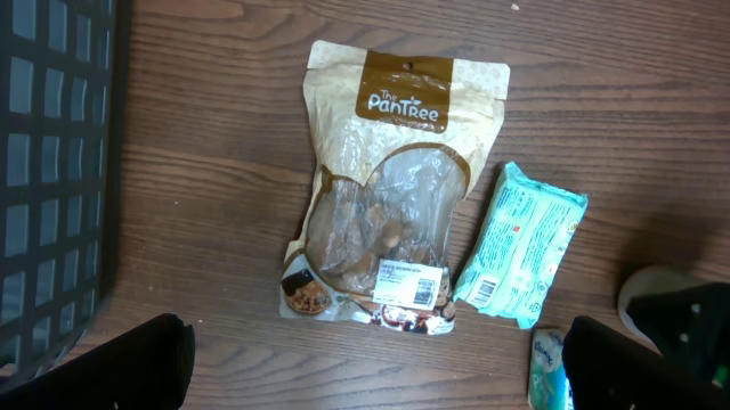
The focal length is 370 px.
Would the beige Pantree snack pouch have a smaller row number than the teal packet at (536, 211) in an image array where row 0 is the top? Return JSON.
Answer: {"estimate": "yes"}
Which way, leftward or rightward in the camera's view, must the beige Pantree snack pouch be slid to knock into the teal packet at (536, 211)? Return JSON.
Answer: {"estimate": "rightward"}
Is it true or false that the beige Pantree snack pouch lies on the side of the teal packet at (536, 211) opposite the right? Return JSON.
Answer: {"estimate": "true"}
